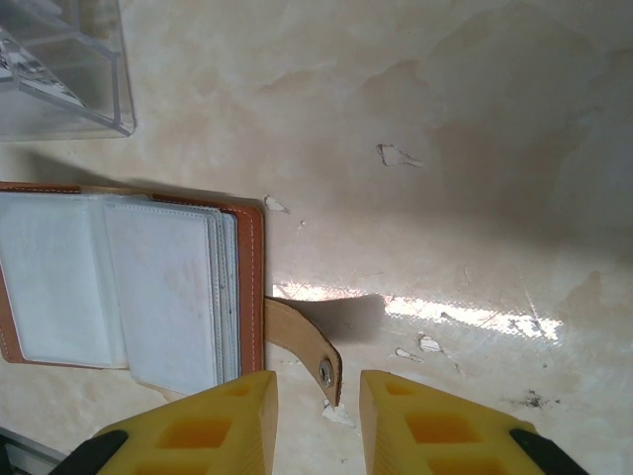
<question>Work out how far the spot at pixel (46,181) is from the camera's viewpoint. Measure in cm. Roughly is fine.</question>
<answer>~21 centimetres.</answer>
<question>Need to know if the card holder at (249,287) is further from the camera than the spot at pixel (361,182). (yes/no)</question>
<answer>Yes.</answer>
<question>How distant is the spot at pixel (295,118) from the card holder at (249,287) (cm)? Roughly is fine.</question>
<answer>~7 centimetres.</answer>
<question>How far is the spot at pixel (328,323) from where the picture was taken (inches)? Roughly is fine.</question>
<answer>~6 inches.</answer>
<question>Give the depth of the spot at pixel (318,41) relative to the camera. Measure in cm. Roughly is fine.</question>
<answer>~13 centimetres.</answer>
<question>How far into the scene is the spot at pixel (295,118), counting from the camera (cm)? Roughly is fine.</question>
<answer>~15 centimetres.</answer>
